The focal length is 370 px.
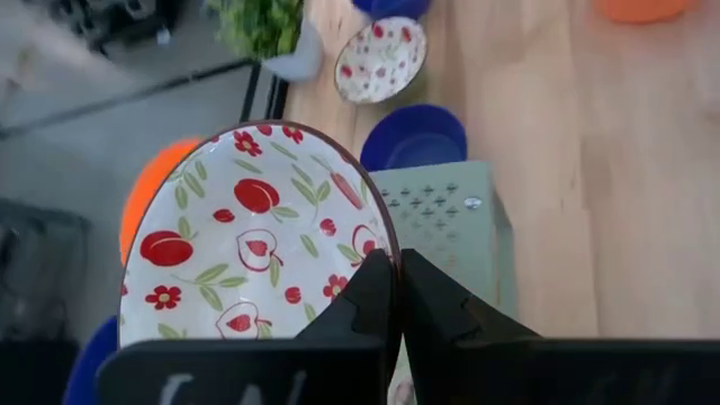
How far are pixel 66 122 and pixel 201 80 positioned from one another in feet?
5.20

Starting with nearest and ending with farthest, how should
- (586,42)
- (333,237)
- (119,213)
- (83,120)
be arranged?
(333,237) → (586,42) → (119,213) → (83,120)

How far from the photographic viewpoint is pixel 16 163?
3.17 meters

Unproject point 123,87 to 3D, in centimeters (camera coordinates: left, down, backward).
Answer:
(188.2, -93.5, -283.0)

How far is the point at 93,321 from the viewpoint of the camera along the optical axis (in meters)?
2.07

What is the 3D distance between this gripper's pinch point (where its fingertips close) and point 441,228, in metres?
0.13

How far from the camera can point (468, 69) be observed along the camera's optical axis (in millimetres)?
438

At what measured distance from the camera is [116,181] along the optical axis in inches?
95.82

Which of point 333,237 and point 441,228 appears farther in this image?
point 441,228

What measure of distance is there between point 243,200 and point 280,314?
0.159ft

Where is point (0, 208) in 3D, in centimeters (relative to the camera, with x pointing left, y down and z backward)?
(220.3, 1.4, -219.5)

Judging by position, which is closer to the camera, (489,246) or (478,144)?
(489,246)

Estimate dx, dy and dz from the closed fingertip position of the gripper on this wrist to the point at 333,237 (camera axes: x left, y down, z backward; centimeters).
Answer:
(2.1, -0.7, -2.9)

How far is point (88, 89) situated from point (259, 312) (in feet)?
12.60

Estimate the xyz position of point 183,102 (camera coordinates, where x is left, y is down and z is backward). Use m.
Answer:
(1.180, -0.681, -2.387)

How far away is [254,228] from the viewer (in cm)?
15.1

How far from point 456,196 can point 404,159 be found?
0.691 ft

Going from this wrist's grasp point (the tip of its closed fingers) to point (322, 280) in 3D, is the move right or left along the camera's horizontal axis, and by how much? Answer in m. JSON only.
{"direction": "left", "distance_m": 0.026}

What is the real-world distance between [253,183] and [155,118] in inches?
109.12

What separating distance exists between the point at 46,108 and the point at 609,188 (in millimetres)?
4368

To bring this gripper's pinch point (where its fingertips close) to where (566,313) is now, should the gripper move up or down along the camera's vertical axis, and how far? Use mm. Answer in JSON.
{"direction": "down", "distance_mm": 75}

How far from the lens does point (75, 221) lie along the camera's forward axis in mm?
2490

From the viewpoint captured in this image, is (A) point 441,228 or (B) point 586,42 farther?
(B) point 586,42

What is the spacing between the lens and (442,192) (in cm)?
23.9

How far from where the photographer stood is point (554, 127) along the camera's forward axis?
371 millimetres

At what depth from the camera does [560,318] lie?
317 millimetres

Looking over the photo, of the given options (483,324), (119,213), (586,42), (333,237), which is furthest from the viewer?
(119,213)
